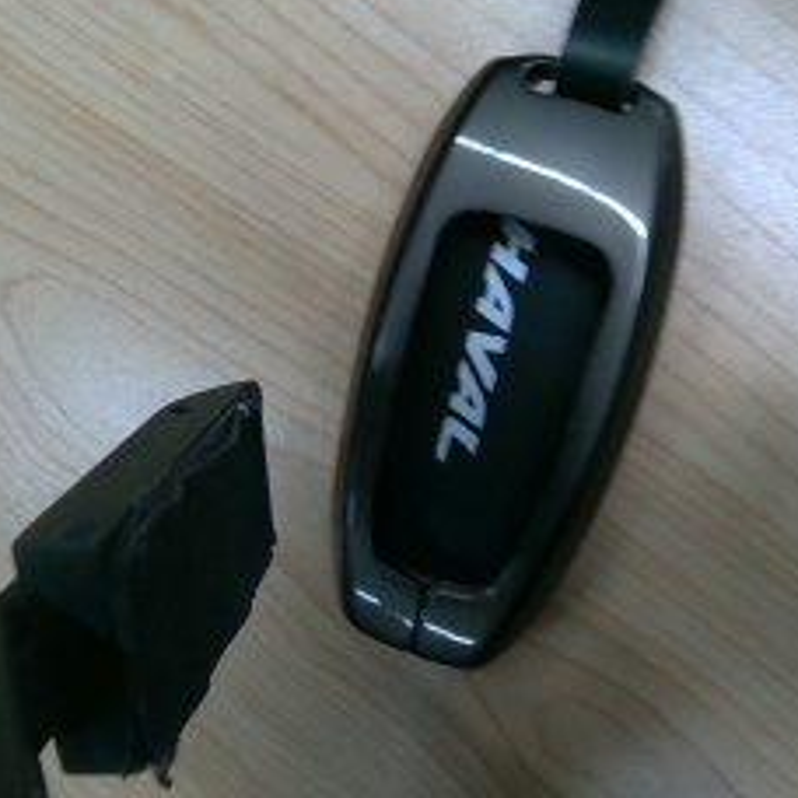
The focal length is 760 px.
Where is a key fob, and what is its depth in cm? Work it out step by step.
Location: (519, 302)
Endpoints: (412, 650), (582, 101)
Size in the image = sqrt((582 - 412)^2 + (650 - 101)^2) = 575 px
Physical size: about 8.3 cm
Depth = focal length * physical size / size in the image = 760 * 8.3 / 575 = 11.0 cm
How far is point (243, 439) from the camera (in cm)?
8.4
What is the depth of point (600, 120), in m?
0.10
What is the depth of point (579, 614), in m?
0.13
